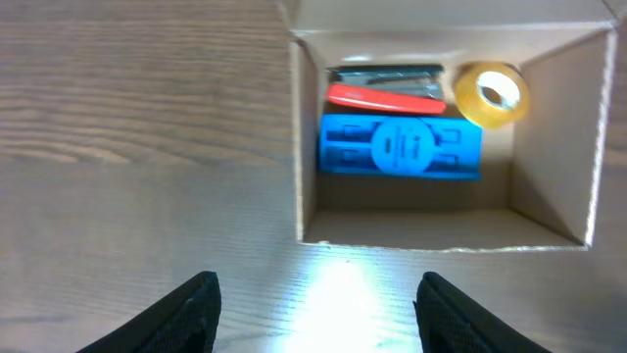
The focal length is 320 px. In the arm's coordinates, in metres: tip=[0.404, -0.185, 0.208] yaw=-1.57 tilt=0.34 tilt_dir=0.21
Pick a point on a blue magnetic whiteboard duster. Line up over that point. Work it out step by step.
Blue magnetic whiteboard duster: pixel (418, 147)
Where the gripper would land: (330, 184)
Gap right in the picture ≈ 0.076 m
Gap up in the picture ≈ 0.038 m
Picture right, in the arm's axes = (cos(yaw), sin(yaw)) = (cos(-1.57), sin(-1.57)) = (0.001, -1.000)
Picture up, in the arm's axes = (-sin(yaw), cos(yaw)) = (1.000, 0.001)
Move = gap right × picture right + gap up × picture up = 0.076 × (0.001, -1.000) + 0.038 × (1.000, 0.001) = (0.038, -0.076) m
New position = tip + move = (0.404, -0.185) + (0.038, -0.076) = (0.442, -0.261) m
Length of the move = √(0.038² + (-0.076)²) = 0.085 m
Lined up to begin with (within 0.02 m)? 0.085 ≥ 0.02, so no
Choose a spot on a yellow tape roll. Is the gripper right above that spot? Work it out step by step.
Yellow tape roll: pixel (488, 75)
Where the gripper would land: (330, 184)
Gap right in the picture ≈ 0.128 m
Gap up in the picture ≈ 0.098 m
Picture right, in the arm's axes = (cos(yaw), sin(yaw)) = (cos(-1.57), sin(-1.57)) = (0.001, -1.000)
Picture up, in the arm's axes = (-sin(yaw), cos(yaw)) = (1.000, 0.001)
Move = gap right × picture right + gap up × picture up = 0.128 × (0.001, -1.000) + 0.098 × (1.000, 0.001) = (0.098, -0.128) m
New position = tip + move = (0.404, -0.185) + (0.098, -0.128) = (0.502, -0.313) m
Length of the move = √(0.098² + (-0.128)²) = 0.161 m
Lined up (within 0.02 m)? 0.161 ≥ 0.02, so no
